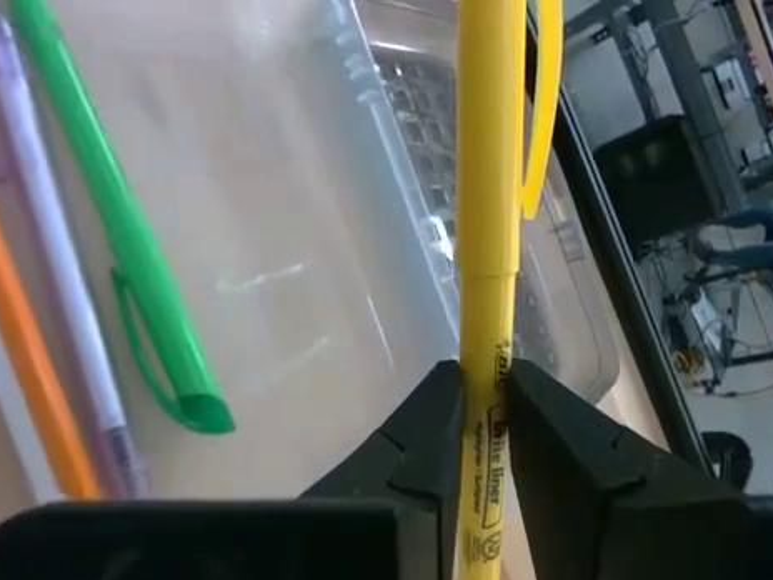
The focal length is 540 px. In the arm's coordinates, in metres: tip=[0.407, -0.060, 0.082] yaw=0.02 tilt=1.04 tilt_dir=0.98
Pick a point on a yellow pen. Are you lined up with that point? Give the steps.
Yellow pen: pixel (495, 250)
Spot straight below the gripper: (272, 443)
Offset right in the image ~ -0.021 m, ignoring height (the point only appears right of the landing spot because of the viewpoint)
Offset up in the image ~ 0.015 m
Image right, in the arm's axes = (cos(yaw), sin(yaw)) = (cos(0.02), sin(0.02)) = (1.000, 0.020)
Image up, in the arm's axes = (-sin(yaw), cos(yaw)) = (-0.020, 1.000)
Move = offset right * image right + offset up * image up = -0.021 * (1.000, 0.020) + 0.015 * (-0.020, 1.000) = (-0.021, 0.015) m
New position = tip + move = (0.407, -0.060) + (-0.021, 0.015) = (0.386, -0.045) m
Length of the move = sqrt((-0.021)**2 + 0.015**2) = 0.026 m
Lined up (within 0.02 m)? 0.026 >= 0.02, so no
